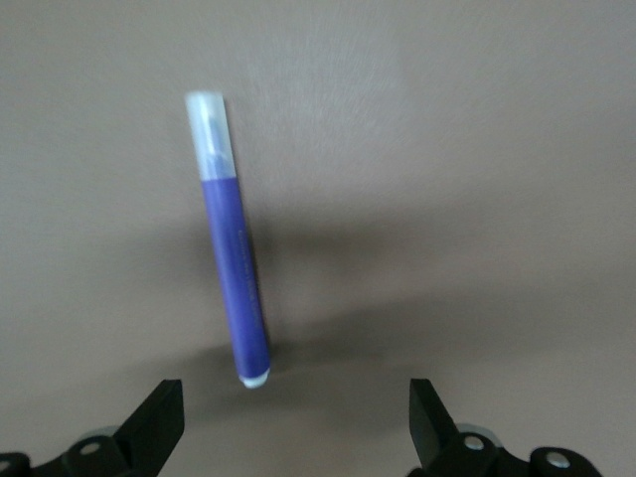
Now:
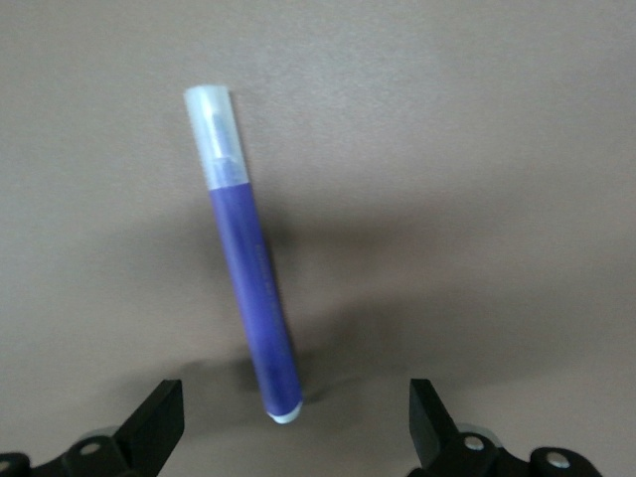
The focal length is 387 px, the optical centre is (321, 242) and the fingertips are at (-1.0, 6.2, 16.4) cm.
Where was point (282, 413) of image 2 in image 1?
[251, 376]
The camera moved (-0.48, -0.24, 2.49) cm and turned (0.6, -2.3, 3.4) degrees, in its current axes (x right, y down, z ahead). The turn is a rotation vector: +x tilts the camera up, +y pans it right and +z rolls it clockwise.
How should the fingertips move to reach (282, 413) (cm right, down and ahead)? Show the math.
In image 1: (251, 376)
Lens distortion: small
Corrected for the turn = (251, 376) rotated by (-0.6, 2.3, -3.4) degrees = (275, 383)
Parallax in y = 383 - 413 = -30 px
Pixels from centre = 383 - 242 = 141 px
Depth = (focal length · move down - pixels from centre · move ahead) / parallax = (387 · (-0.24) - 141 · 2.49) / (-30) = (-92.88 - 351.09) / (-30) = -443.97 / (-30) = 14.8 cm
Right of the camera = (x - centre x) · depth / focal length = (282 - 321) · 14.8 / 387 = -1.5 cm
Down from the camera = (y - centre y) · depth / focal length = (413 - 242) · 14.8 / 387 = 6.5 cm
From the fingertips = (right, down, depth) - fingertips = (-1.5, 6.5, 14.8) - (-1.0, 6.2, 16.4) = (-0.5, 0.3, -1.6) cm
Between the fingers? yes
